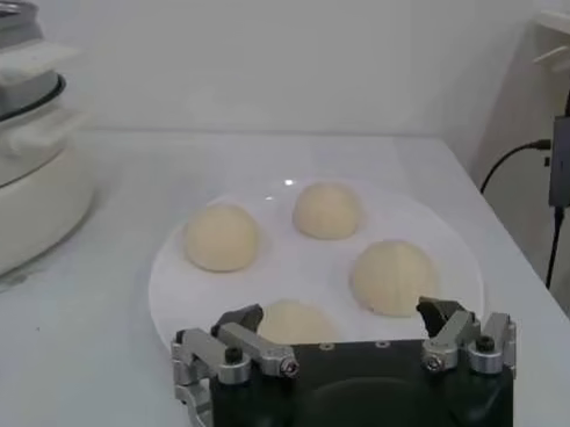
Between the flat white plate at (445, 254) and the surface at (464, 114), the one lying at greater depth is the surface at (464, 114).
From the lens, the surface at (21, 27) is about fifteen inches away.
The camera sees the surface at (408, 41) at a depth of twenty-four inches.
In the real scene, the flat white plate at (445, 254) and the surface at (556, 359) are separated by five inches, point to point.
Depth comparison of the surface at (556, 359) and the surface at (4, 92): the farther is the surface at (4, 92).
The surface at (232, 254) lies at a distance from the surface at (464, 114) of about twenty-one inches.
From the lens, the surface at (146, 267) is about seventeen inches away.
